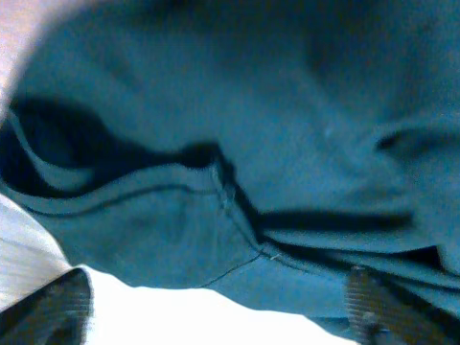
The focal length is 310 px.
<question>How far is the dark cloth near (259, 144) from where the fingertips are?
(A) 4 inches
(B) 2 inches</question>
<answer>(A) 4 inches</answer>
